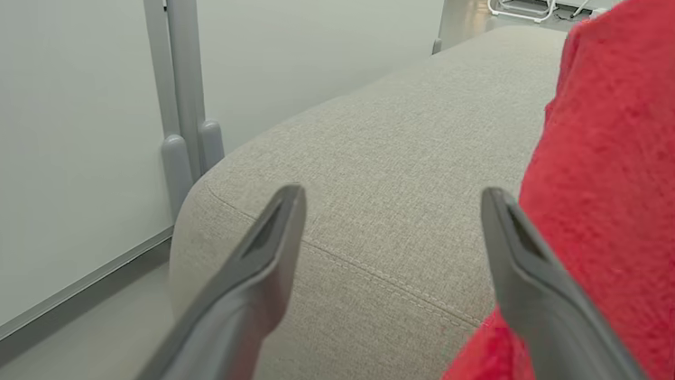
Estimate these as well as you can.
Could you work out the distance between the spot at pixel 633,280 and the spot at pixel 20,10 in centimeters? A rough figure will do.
59
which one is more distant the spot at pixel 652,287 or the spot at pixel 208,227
spot at pixel 208,227
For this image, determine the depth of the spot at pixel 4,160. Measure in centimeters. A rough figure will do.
52
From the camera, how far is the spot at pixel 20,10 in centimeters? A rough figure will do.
48
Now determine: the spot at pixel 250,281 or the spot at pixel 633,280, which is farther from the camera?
spot at pixel 633,280
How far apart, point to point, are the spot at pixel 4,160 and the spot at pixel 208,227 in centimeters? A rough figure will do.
29
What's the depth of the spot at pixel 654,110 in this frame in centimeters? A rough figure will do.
14
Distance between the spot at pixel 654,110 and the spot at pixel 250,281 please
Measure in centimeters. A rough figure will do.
14
